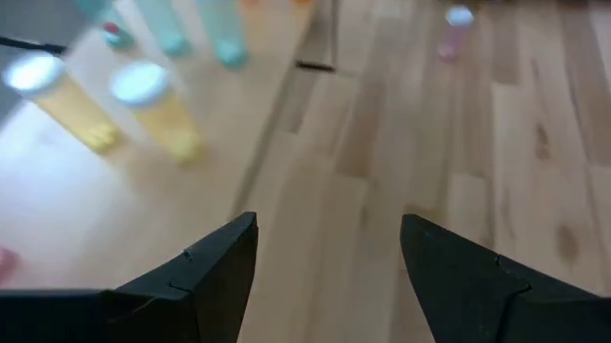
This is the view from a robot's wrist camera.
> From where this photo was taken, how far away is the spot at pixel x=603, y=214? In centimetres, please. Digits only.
31.0
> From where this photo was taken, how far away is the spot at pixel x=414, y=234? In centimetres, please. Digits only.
9.5
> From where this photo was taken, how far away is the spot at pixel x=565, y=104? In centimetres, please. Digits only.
37.9
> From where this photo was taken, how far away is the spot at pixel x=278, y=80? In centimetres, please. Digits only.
23.5
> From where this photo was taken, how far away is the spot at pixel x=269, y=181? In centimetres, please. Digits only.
36.3
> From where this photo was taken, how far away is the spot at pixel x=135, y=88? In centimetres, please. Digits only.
15.5
